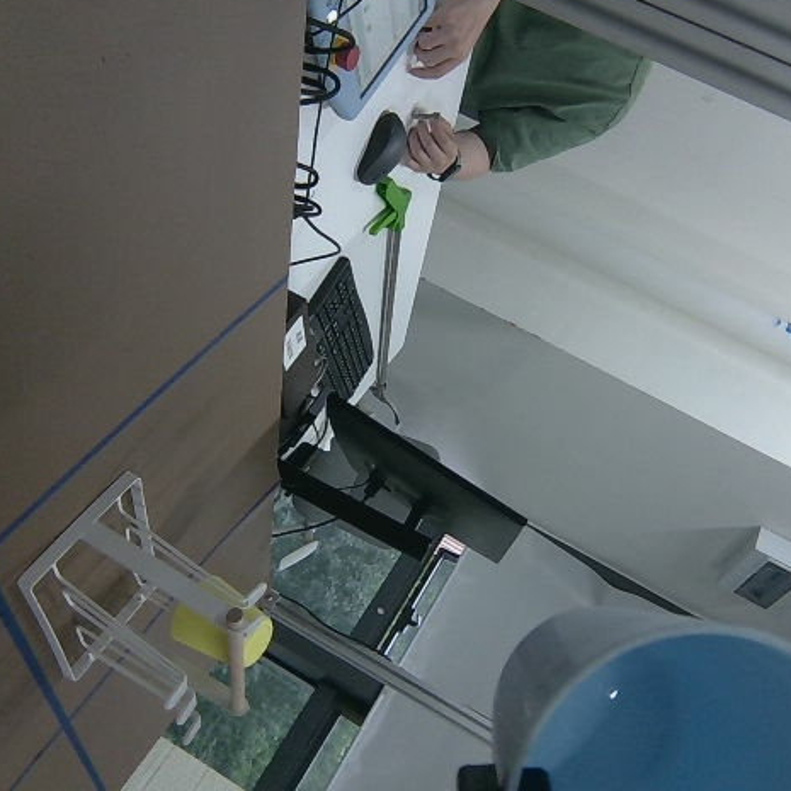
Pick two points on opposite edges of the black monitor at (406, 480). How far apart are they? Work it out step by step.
Actual size ≈ 31.1 cm
Edge pixels: (336, 434), (507, 548)
Size in pixels = √((507 − 336)² + (548 − 434)²) = 206 px
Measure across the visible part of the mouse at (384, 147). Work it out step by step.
Actual size ≈ 10.2 cm
Edge pixels: (366, 184), (399, 119)
Size in pixels = √((399 − 366)² + (184 − 119)²) = 73 px
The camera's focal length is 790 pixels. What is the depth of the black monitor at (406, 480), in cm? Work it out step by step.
Depth = focal length × actual size / size in pixels = 790 × 31.1 / 206 = 119.3 cm
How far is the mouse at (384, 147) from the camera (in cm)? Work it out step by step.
Depth = focal length × actual size / size in pixels = 790 × 10.2 / 73 = 110.4 cm
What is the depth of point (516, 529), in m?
1.062
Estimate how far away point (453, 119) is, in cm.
140.3
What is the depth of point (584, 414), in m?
2.560
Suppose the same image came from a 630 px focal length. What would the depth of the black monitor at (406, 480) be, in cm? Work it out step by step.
Depth = focal length × actual size / size in pixels = 630 × 31.1 / 206 = 95.1 cm
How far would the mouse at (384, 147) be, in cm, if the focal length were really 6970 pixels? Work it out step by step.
Depth = focal length × actual size / size in pixels = 6970 × 10.2 / 73 = 973.9 cm
